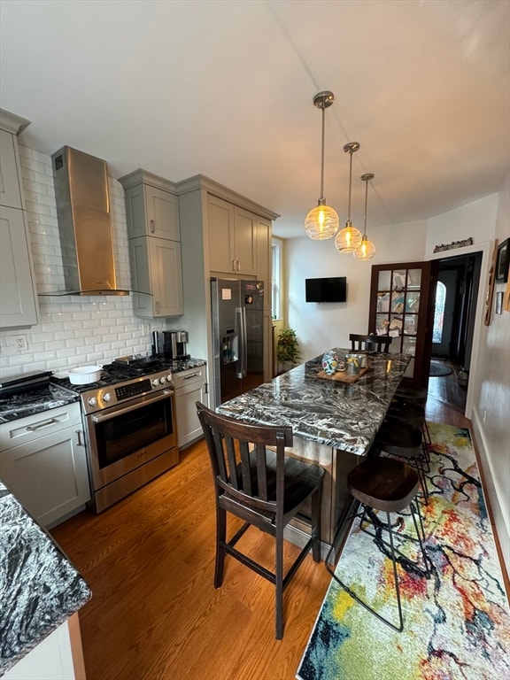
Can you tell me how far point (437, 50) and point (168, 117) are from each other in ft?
4.95

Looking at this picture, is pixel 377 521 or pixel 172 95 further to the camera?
pixel 377 521

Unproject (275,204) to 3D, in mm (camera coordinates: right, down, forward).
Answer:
(255, -1666, 3504)

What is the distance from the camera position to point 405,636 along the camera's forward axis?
51.9 inches

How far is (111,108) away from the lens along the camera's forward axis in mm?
1749

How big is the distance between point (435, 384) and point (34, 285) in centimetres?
570

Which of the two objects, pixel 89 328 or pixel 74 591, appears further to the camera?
pixel 89 328

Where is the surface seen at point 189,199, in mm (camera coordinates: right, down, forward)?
(-647, -1394, 2840)

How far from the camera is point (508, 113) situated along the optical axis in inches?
73.1

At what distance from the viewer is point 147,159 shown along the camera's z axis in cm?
237

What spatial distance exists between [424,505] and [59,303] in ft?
10.8

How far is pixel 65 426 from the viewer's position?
6.25ft

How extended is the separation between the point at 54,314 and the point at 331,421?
7.68 ft

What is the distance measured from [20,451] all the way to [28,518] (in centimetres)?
110

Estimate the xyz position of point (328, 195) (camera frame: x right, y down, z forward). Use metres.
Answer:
(0.84, -1.66, 3.27)

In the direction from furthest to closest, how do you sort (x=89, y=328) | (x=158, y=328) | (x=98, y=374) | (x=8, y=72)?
(x=158, y=328), (x=89, y=328), (x=98, y=374), (x=8, y=72)

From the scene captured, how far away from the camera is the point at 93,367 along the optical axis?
241cm

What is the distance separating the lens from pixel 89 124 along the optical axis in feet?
6.23

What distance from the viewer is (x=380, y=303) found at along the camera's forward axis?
15.3ft

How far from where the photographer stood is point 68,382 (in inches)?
86.0

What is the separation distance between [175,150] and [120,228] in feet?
3.24

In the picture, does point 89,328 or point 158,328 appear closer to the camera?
point 89,328

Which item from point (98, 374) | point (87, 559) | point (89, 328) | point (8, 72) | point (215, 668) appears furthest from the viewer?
point (89, 328)
